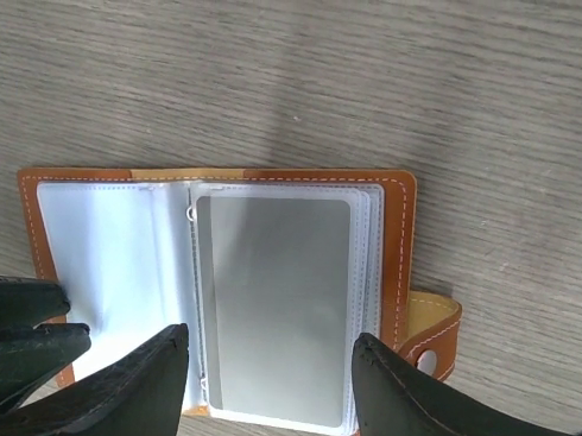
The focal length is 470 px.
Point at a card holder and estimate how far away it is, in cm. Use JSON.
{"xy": [280, 264], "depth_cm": 16.3}
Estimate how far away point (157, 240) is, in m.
0.174
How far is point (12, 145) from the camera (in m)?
0.189
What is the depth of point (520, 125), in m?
0.137
